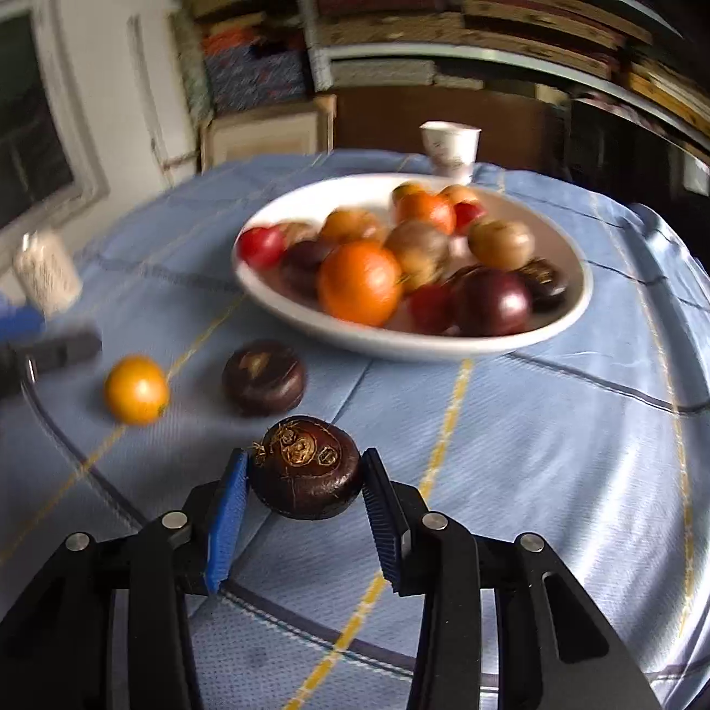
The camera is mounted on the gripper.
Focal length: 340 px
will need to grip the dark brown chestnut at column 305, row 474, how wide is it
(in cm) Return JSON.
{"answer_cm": 3.8}
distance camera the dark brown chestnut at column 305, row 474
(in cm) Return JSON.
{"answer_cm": 10.5}
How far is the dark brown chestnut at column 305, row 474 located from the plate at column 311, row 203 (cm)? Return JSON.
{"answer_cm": 25.4}
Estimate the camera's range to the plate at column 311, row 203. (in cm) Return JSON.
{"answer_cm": 27.9}
